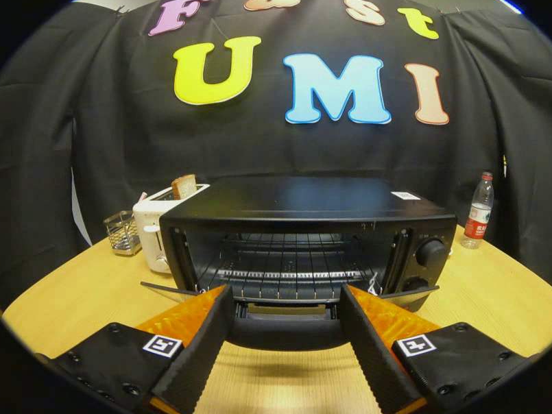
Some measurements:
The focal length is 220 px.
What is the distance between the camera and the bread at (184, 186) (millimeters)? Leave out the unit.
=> 509
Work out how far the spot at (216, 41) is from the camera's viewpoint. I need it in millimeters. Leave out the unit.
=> 600
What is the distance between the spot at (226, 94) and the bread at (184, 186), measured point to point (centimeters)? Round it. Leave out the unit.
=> 40
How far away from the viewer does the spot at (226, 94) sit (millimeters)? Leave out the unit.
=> 649
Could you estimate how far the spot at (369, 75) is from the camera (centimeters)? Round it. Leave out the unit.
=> 61
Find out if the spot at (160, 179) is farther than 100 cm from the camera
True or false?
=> false
